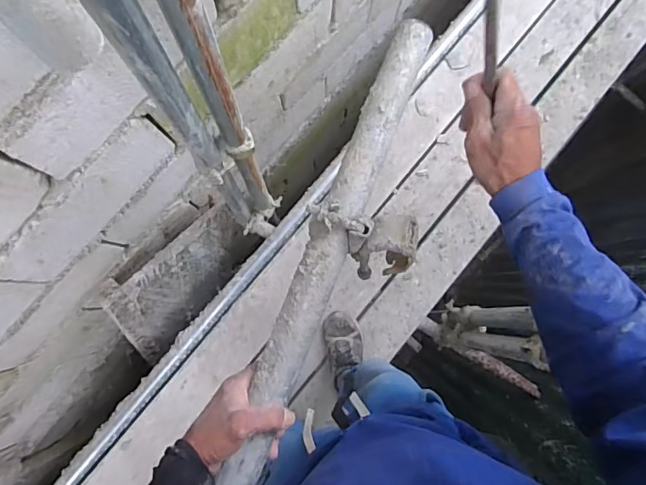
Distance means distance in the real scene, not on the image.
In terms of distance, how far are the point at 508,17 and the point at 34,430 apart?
2.018 metres

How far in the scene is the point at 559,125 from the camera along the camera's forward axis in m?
1.487

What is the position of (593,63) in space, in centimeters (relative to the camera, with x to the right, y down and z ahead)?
(87.8, -57.9, 150.6)

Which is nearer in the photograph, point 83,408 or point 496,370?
point 496,370

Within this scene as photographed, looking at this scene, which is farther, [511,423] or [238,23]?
[511,423]

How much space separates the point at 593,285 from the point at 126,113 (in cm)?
75.2

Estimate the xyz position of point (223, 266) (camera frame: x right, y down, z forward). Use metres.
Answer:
(-0.350, 0.084, 1.658)

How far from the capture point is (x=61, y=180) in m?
0.803

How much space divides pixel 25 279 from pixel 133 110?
0.391 metres

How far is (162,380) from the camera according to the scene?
1.350 m

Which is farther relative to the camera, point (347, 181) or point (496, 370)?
point (496, 370)

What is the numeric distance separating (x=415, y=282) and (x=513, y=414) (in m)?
0.591

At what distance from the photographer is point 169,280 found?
137.9cm

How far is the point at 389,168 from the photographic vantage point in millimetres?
1457

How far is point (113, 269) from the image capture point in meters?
1.225

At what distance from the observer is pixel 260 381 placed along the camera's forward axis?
0.499 meters

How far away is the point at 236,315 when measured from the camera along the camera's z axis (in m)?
1.404

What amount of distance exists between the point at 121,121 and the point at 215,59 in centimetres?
28.6

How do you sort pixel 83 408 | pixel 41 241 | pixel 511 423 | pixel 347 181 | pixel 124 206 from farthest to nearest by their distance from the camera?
pixel 83 408 → pixel 511 423 → pixel 124 206 → pixel 41 241 → pixel 347 181

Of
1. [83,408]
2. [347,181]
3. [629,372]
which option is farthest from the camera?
[83,408]

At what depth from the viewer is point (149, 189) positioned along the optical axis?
107.6cm

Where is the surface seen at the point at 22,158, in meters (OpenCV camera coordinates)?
(-0.439, -0.123, 0.691)

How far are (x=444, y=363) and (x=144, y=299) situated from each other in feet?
5.062
